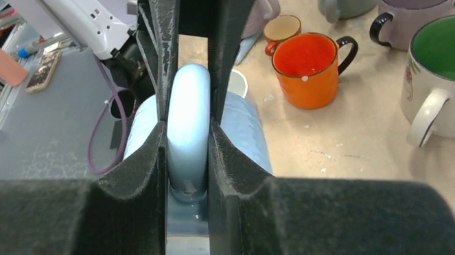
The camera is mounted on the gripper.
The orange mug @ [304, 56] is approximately 12.6cm in width.
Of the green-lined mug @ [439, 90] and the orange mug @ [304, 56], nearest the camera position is the green-lined mug.
